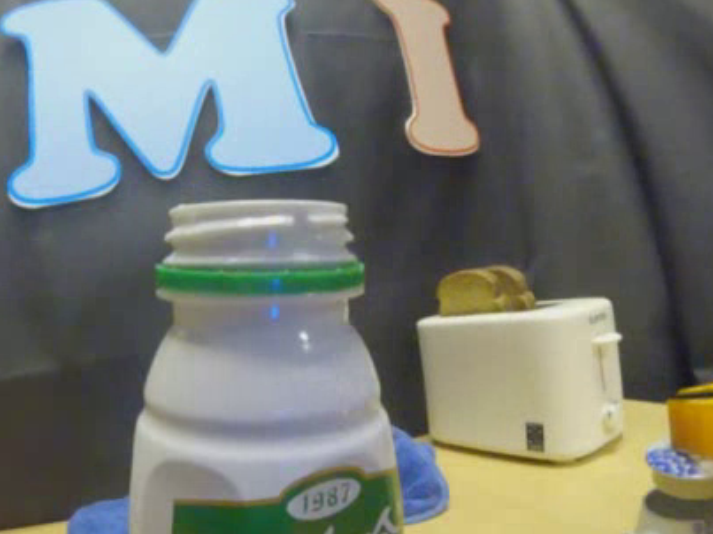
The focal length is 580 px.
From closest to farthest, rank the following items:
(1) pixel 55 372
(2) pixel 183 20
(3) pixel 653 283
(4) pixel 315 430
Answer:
(4) pixel 315 430, (1) pixel 55 372, (2) pixel 183 20, (3) pixel 653 283

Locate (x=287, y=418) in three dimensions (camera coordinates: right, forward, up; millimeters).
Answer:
(-10, 81, -26)

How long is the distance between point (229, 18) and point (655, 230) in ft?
1.994

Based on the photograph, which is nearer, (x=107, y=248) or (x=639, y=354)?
(x=107, y=248)

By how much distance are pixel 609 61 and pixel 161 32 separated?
62.1 centimetres

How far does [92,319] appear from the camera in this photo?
0.407m

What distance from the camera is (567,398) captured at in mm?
402

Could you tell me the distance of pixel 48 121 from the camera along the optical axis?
40.8cm

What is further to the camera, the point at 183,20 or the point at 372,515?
the point at 183,20

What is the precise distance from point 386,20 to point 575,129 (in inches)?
12.43

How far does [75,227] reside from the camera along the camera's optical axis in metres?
0.410

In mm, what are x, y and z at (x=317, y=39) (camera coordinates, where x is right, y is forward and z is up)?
(-30, 560, 280)

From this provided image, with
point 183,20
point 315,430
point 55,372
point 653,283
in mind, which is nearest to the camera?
point 315,430

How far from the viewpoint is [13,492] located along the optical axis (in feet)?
1.155

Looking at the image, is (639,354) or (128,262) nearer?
(128,262)

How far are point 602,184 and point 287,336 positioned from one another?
75.8cm

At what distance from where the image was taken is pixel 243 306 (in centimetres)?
8.5

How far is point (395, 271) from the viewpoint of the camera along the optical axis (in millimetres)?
553

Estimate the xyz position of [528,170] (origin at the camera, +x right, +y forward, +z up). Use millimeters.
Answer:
(219, 679, 141)

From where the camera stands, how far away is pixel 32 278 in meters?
0.389

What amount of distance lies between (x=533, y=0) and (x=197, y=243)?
88.0 centimetres

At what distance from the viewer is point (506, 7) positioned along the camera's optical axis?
0.742 meters
